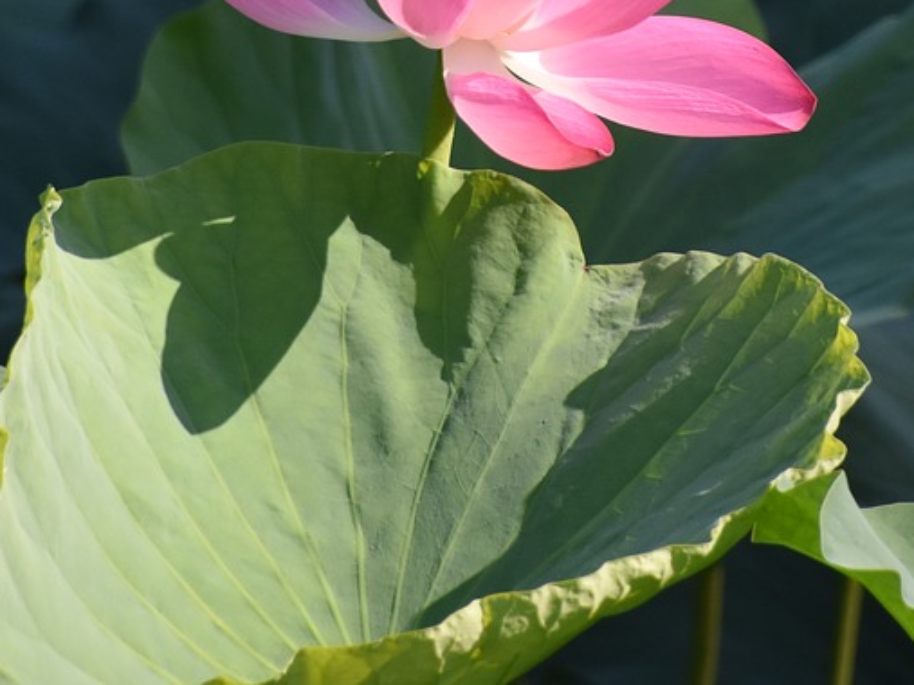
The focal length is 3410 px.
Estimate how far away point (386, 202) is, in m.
1.060
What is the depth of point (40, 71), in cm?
170.3
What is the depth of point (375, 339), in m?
1.049
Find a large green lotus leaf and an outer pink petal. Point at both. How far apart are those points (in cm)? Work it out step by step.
Large green lotus leaf: pixel (370, 422), depth ≈ 104.0 cm
Outer pink petal: pixel (678, 78), depth ≈ 101.5 cm
Offset in the image plane ≈ 14.0 cm
Depth offset = 104.0 − 101.5 = 2.5 cm
Total distance = √(offset in the image plane² + depth offset²) = √(14.0² + 2.5²) = 14.2 cm
